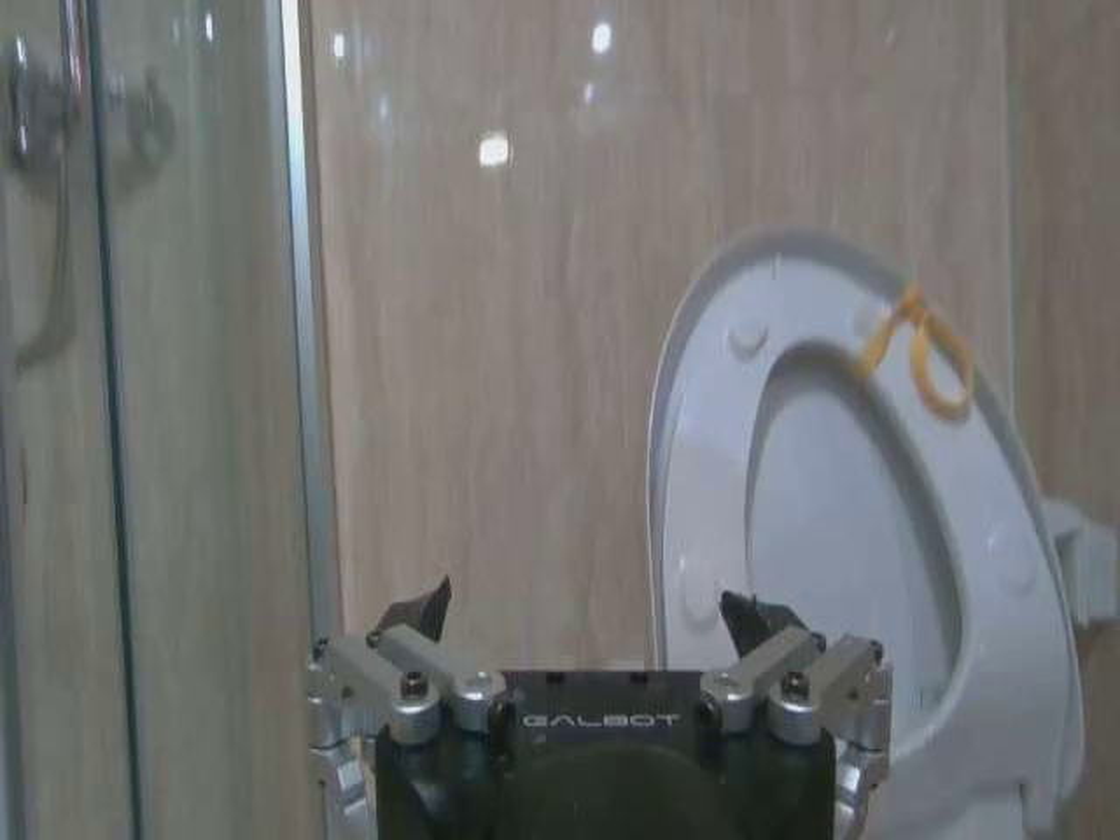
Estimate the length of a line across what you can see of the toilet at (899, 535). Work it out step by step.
Real size ≈ 37.3 cm
Edges: (649, 544), (1046, 530)
Size in the image = √((1046 − 649)² + (544 − 530)²) = 397 px
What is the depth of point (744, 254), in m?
0.625
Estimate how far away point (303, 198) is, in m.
0.772
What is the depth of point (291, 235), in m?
0.755
